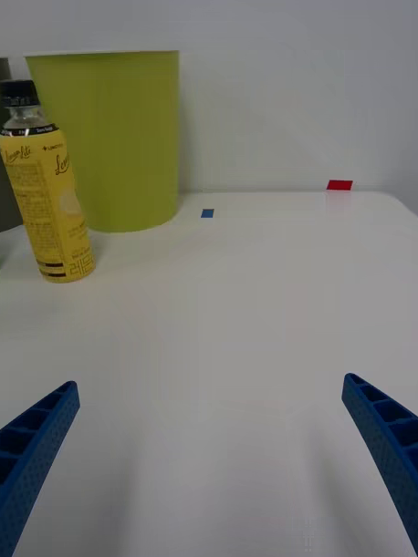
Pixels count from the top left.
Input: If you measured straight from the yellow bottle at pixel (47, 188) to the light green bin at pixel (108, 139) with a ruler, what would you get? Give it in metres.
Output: 0.135 metres.
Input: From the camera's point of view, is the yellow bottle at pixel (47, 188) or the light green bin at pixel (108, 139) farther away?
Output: The light green bin.
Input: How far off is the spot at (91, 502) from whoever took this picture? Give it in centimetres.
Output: 21.1 centimetres.
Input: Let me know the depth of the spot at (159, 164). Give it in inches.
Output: 20.2 inches.
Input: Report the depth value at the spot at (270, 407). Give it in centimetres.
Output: 26.6 centimetres.
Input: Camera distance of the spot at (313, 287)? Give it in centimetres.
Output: 39.9 centimetres.
